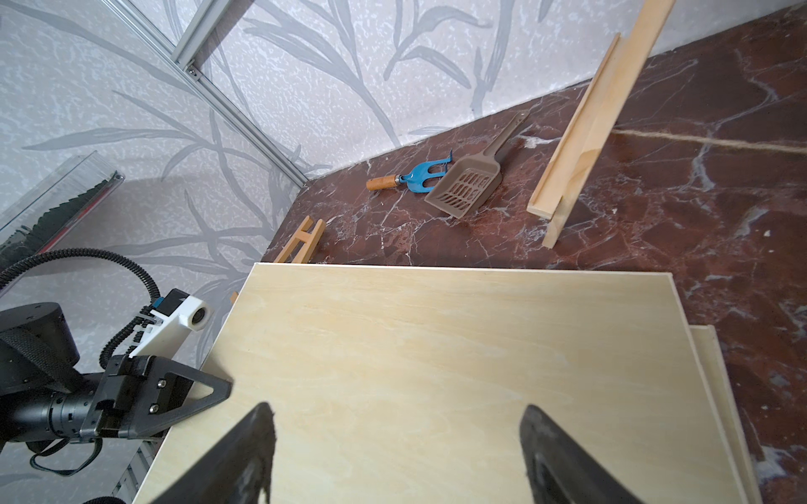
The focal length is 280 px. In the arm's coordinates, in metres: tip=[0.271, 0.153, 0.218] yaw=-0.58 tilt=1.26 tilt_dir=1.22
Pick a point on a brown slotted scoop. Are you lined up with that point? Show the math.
Brown slotted scoop: at (466, 186)
Spot straight below the gripper: (546, 478)
Offset right in the image ~ 0.000 m
Offset up in the image ~ 0.341 m
Image right, in the arm's axes = (cos(yaw), sin(yaw)) = (cos(-0.58), sin(-0.58)) = (0.836, -0.548)
Image up, in the arm's axes = (-sin(yaw), cos(yaw)) = (0.548, 0.836)
Move = offset right * image right + offset up * image up = 0.000 * (0.836, -0.548) + 0.341 * (0.548, 0.836) = (0.187, 0.285) m
Goal = tip + move = (0.271, 0.153) + (0.187, 0.285) = (0.458, 0.438) m
Length of the move = sqrt(0.187**2 + 0.285**2) = 0.341 m
Lined up (within 0.02 m)? 0.341 >= 0.02, so no
